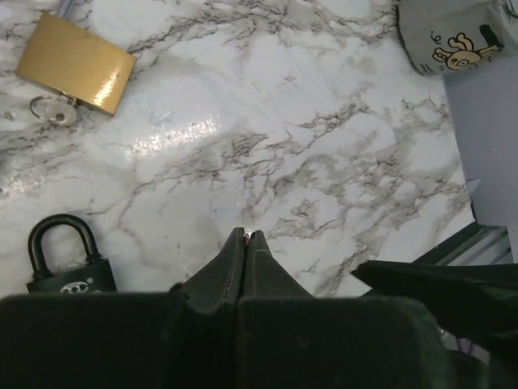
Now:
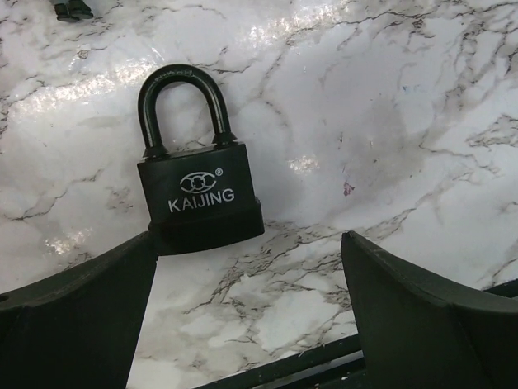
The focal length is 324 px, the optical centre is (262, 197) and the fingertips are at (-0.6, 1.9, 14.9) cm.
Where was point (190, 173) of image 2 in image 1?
[68, 283]
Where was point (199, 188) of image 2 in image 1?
[75, 293]
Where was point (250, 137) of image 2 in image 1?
[113, 253]
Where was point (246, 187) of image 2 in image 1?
[110, 288]
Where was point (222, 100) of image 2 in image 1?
[91, 233]
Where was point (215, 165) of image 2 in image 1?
[87, 276]
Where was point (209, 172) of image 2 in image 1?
[82, 281]
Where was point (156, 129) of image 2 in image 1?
[41, 257]
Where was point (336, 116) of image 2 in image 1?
[173, 232]
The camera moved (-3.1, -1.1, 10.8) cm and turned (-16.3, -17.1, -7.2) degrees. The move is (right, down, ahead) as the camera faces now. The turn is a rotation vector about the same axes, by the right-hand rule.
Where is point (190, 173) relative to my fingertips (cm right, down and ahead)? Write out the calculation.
Same point in image 1: (68, 283)
Lens distortion: small
Without the rotation = (68, 283) rotated by (16.3, 17.1, 7.2) degrees = (183, 168)
Shift in x = 183 - 190 = -7 px, too small to triangulate
Depth by eye ≈ 15.1 cm
Right of the camera = (x - centre x) · depth / focal length = (190 - 262) · 15.1 / 324 = -3.4 cm
Down from the camera = (y - centre y) · depth / focal length = (173 - 197) · 15.1 / 324 = -1.1 cm
Offset = (right, down, depth) - fingertips = (-3.4, -1.1, 15.1) - (-0.6, 1.9, 14.9) = (-2.8, -3.0, 0.2) cm
If I closed now, would that point be between the fingertips? no
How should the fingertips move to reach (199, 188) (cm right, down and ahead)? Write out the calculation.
Same point in image 1: (75, 293)
Lens distortion: small, but the point shifts too little to triangulate reliably
Depth by eye ≈ 15.3 cm
Right of the camera = (x - centre x) · depth / focal length = (199 - 262) · 15.3 / 324 = -3.0 cm
Down from the camera = (y - centre y) · depth / focal length = (188 - 197) · 15.3 / 324 = -0.4 cm
Offset = (right, down, depth) - fingertips = (-3.0, -0.4, 15.3) - (-0.6, 1.9, 14.9) = (-2.4, -2.3, 0.4) cm
If I closed now, would that point be between the fingertips? no
